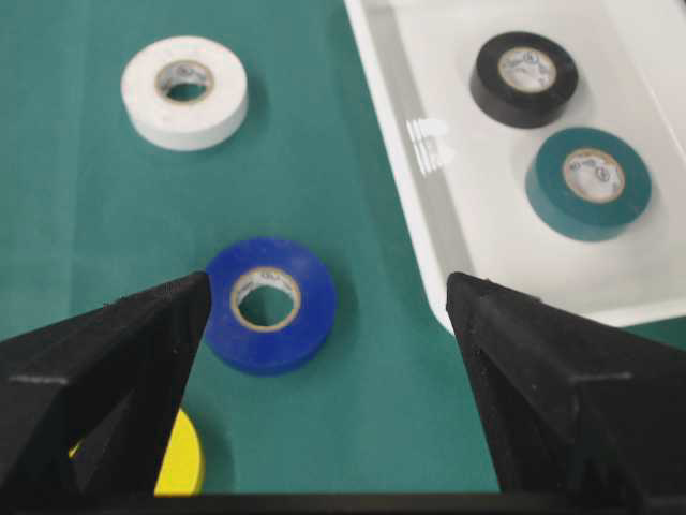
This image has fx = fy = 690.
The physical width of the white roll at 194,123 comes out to 7.5 cm.
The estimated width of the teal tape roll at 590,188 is 6.8 cm.
